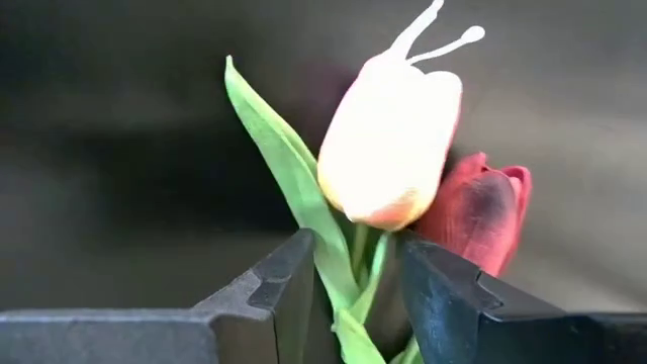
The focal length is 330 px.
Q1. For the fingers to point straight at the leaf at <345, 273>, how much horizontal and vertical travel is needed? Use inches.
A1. Left 0.2 inches, down 0.3 inches

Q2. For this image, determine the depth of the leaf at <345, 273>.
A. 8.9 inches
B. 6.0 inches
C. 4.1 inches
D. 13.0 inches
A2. C. 4.1 inches

